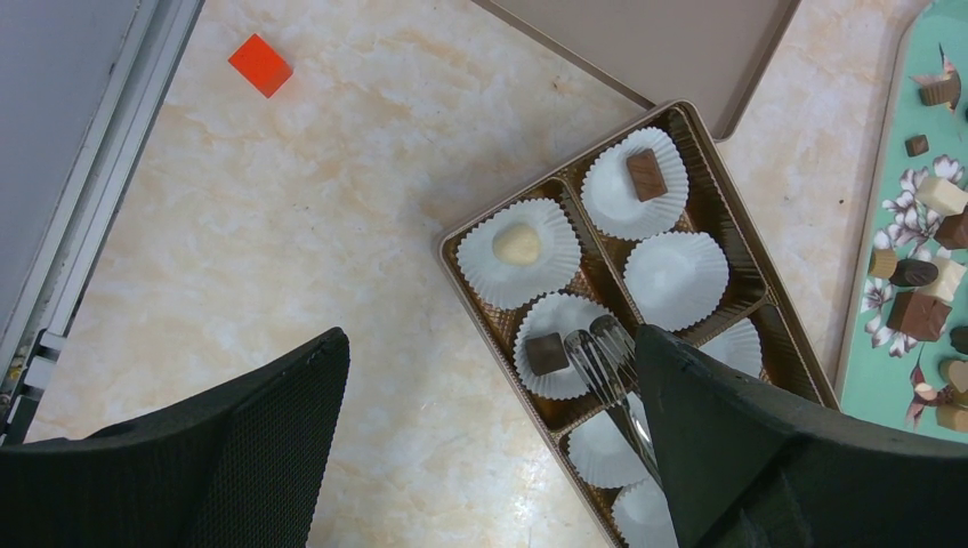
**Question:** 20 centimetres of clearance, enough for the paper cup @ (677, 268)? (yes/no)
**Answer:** Yes.

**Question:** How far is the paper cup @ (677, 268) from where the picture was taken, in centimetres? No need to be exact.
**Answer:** It's roughly 38 centimetres from the lens.

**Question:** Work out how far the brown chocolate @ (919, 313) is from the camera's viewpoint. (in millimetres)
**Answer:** 413 millimetres or so.

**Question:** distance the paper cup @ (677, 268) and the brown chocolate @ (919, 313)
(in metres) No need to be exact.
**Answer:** Looks like 0.23 metres.

